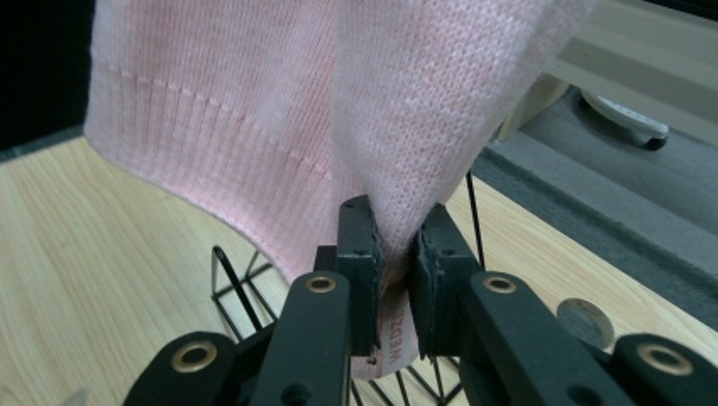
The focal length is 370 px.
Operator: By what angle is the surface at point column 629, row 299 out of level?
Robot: 0°
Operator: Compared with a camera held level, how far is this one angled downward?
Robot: 47°
